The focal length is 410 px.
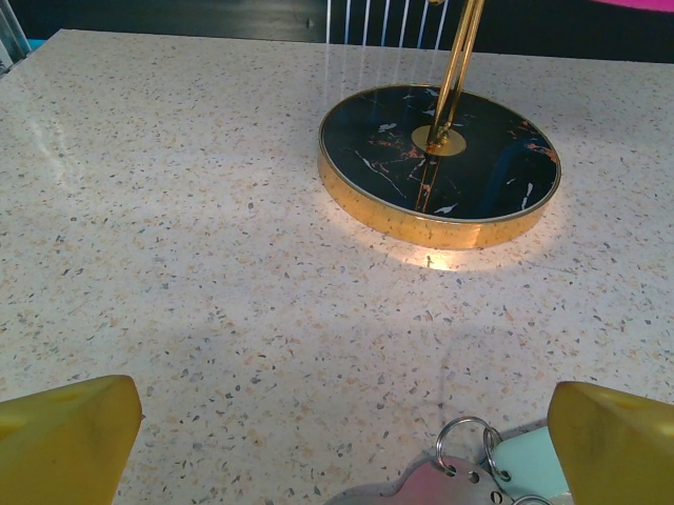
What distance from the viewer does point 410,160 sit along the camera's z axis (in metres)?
0.250

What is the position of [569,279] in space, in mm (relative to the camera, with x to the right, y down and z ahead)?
(126, 15, 221)

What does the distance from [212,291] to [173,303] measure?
19 mm

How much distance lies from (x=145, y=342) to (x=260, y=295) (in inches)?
2.19

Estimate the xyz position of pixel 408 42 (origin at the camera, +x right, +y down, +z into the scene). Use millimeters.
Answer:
(72, -213, 414)

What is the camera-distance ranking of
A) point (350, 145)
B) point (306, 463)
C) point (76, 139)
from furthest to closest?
1. point (76, 139)
2. point (350, 145)
3. point (306, 463)

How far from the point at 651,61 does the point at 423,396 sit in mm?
473

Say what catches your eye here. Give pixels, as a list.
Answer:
- keyring [463, 440]

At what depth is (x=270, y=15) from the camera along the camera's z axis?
40.0 centimetres

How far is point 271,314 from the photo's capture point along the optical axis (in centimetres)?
19.6

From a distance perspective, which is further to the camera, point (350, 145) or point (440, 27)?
point (440, 27)

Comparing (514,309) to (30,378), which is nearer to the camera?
(30,378)

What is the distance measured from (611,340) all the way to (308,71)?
12.31 inches

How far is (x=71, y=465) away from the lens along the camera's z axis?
0.073 meters

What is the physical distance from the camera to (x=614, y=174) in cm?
28.8

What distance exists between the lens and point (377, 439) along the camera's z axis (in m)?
0.161

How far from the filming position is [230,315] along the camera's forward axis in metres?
0.194

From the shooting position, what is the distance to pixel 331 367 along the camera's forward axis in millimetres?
180
